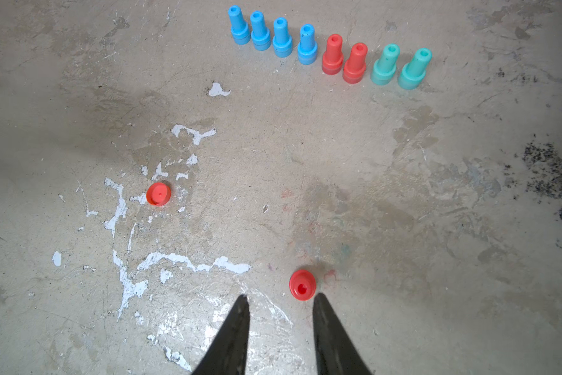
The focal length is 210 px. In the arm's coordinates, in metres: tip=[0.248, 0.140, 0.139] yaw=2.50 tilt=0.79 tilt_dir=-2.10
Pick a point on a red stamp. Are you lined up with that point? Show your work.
Red stamp: pixel (302, 285)
Going straight down, the gripper lands at: (292, 284)
Gap right in the picture ≈ 0.009 m
Gap up in the picture ≈ -0.001 m
Picture right, in the arm's axes = (cos(yaw), sin(yaw)) = (cos(2.50), sin(2.50)) = (-0.801, 0.598)
Picture up, in the arm's axes = (-sin(yaw), cos(yaw)) = (-0.598, -0.801)
Move = gap right × picture right + gap up × picture up = 0.009 × (-0.801, 0.598) + (-0.001) × (-0.598, -0.801) = (-0.007, 0.006) m
Target = tip + move = (0.248, 0.140) + (-0.007, 0.006) = (0.241, 0.146) m
Distance to move = √((-0.007)² + 0.006²) = 0.009 m
Lined up (within 0.02 m)? 0.009 < 0.02, so yes
